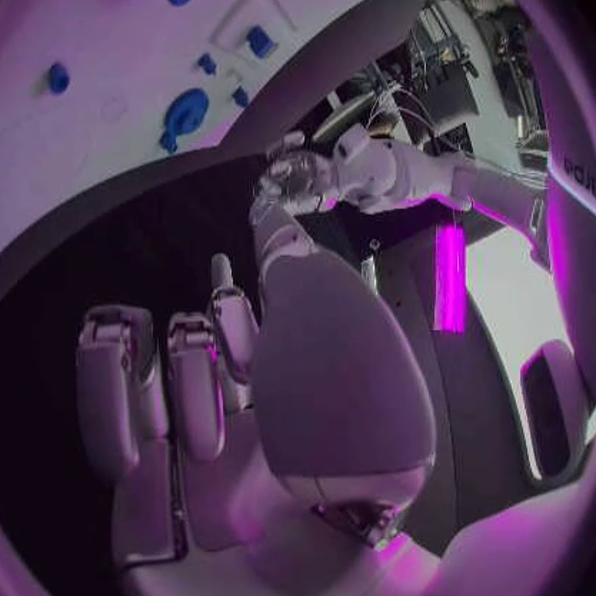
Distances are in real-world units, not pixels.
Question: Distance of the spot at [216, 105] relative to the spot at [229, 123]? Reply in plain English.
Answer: Best guess: 3.4 inches.

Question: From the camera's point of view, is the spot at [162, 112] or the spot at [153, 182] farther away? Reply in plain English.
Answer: The spot at [153, 182] is further.

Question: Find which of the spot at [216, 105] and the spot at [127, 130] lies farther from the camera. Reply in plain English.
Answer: The spot at [216, 105] is farther.

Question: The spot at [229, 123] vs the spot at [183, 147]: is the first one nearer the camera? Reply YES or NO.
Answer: NO

